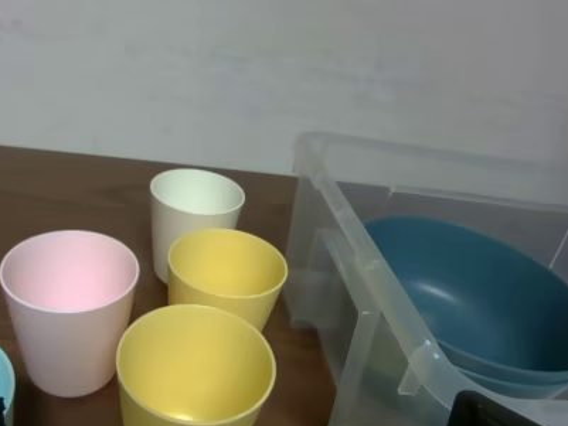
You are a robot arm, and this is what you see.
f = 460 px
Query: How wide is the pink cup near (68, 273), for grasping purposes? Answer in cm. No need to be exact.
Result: 6 centimeters or so.
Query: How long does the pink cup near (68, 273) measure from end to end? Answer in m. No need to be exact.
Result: Estimated 0.10 meters.
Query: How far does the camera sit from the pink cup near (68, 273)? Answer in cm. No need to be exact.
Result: I'd estimate 29 centimeters.
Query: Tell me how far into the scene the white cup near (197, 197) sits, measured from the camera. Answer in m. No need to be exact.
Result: I'd estimate 0.39 meters.
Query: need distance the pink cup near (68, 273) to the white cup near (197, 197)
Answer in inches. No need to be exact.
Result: I'd say 5 inches.
